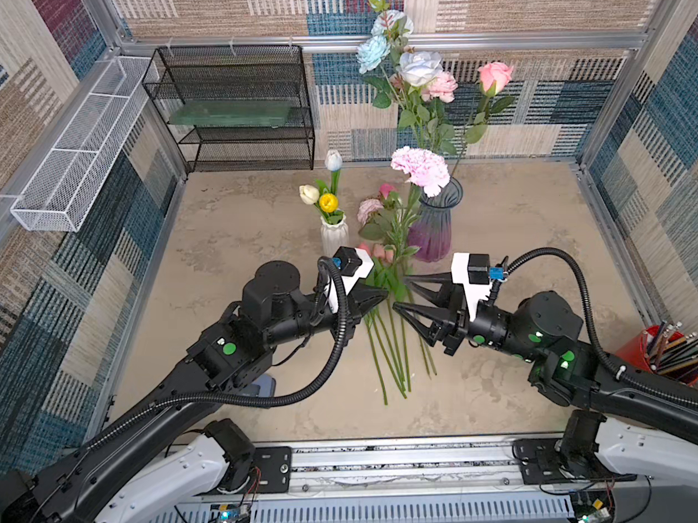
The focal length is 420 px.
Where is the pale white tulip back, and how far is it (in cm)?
(333, 160), 81.4 cm
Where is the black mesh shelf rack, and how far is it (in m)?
(222, 105), 1.088 m
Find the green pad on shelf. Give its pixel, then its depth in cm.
(191, 112), 100.1 cm
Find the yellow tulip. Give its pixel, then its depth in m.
(329, 202), 0.737 m
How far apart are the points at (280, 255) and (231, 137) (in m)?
0.38
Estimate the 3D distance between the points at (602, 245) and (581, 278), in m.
0.56
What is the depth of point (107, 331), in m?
0.91
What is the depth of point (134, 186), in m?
1.03
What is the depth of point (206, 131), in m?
1.16
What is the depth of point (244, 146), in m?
1.22
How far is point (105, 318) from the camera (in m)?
0.91
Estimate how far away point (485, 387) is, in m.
0.84
